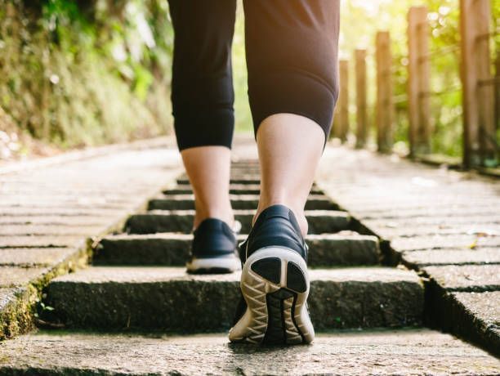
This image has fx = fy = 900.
Question: the black sneaker at pixel (273, 282) further from lens than the point at (134, 319)
Answer: no

Question: What is the depth value of the point at (92, 293) (metres)?
Answer: approximately 1.73 m

Question: camera to the point at (229, 271) distance pls
(Unit: metres)
Answer: approximately 1.79 m

Question: If I'm looking through this camera, how far away is the point at (69, 263) (metres)?
Answer: approximately 1.87 m

